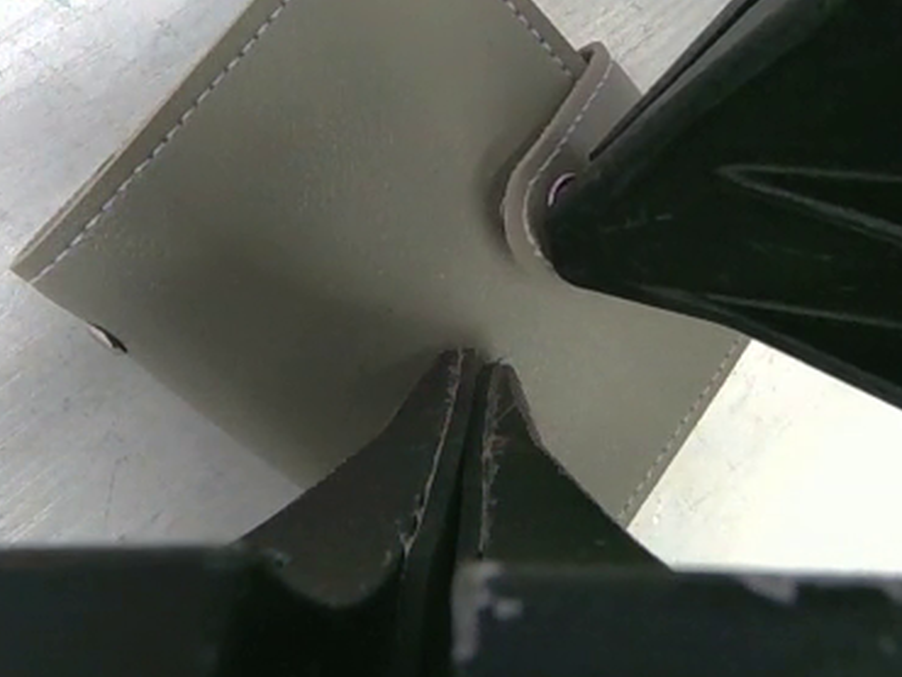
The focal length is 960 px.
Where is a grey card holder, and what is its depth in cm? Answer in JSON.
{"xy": [313, 222], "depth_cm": 13.7}
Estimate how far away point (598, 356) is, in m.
0.162
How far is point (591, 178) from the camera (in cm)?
12.5
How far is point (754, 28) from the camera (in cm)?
9.6
